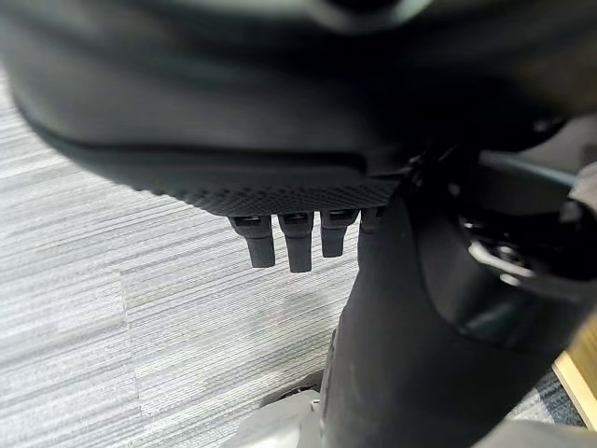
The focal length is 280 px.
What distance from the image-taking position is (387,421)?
0.248 feet

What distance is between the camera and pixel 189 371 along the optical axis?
49.1 centimetres

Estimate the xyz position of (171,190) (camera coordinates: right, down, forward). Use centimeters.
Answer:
(-3.6, -1.1, 7.3)

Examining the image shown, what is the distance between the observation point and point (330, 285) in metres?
0.543

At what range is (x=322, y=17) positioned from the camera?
42 millimetres

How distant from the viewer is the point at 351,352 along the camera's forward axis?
0.277 feet

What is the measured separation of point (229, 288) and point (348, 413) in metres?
0.468

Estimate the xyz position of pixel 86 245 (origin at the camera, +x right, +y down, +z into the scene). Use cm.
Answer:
(-41.4, 2.0, 52.1)

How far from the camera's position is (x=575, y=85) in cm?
4.9

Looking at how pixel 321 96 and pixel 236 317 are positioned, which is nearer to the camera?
pixel 321 96

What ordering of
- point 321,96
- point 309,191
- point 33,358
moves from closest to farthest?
point 321,96
point 309,191
point 33,358

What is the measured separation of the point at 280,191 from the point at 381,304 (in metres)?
0.040

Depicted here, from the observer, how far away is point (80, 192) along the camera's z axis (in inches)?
21.37

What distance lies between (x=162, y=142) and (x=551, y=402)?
2.401 ft

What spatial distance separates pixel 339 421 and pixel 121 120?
106mm

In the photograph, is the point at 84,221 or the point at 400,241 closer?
the point at 400,241

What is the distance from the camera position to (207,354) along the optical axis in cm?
49.8

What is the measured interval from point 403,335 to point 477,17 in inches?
2.33

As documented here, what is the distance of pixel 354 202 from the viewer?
8.6 cm

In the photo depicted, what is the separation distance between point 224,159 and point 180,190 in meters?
0.018

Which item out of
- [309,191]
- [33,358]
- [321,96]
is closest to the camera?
[321,96]

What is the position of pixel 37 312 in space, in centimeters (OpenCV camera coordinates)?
(-47.5, 13.4, 48.8)

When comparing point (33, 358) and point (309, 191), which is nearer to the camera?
point (309, 191)
